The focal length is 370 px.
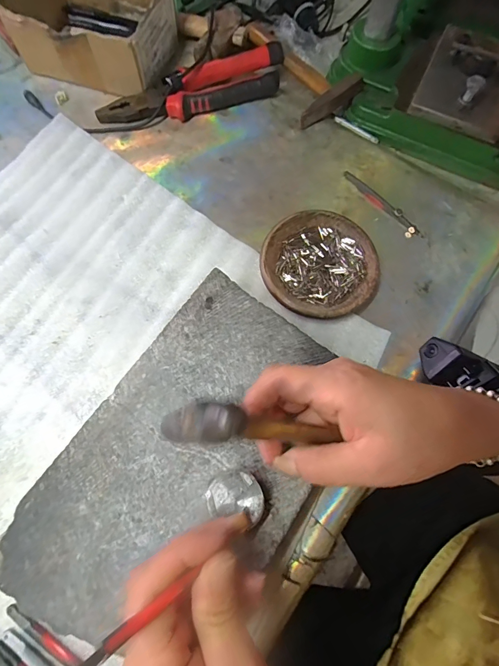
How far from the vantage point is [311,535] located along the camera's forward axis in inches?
11.36

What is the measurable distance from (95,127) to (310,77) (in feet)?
0.853

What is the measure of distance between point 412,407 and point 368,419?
0.076ft

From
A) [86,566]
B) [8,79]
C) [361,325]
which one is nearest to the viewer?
[86,566]

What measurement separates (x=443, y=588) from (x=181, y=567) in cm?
26.7

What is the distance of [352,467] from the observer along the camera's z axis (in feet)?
0.639

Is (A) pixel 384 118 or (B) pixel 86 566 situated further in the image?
(A) pixel 384 118

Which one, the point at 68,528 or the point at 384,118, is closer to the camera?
the point at 68,528

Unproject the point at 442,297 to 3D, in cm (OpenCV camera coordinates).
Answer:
(19.0, -3.5, 36.1)

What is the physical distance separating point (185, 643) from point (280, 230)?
319 mm

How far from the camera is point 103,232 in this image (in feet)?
1.222

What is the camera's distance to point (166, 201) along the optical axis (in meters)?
0.385

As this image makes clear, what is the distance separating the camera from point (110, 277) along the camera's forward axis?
35.6 centimetres

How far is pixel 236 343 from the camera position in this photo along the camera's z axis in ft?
0.912

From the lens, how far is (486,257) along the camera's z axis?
37.8cm

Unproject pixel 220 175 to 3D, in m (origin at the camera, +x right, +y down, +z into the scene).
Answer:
(-0.032, -0.174, 0.405)

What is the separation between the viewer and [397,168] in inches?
16.20

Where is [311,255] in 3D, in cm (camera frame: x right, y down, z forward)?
(6.1, -7.7, 36.5)

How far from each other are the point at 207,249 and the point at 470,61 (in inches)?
14.64

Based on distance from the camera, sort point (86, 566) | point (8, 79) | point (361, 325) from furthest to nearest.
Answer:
point (8, 79) > point (361, 325) > point (86, 566)

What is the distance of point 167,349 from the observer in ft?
0.896

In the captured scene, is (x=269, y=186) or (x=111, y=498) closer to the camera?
(x=111, y=498)

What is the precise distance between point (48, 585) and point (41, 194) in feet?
1.160
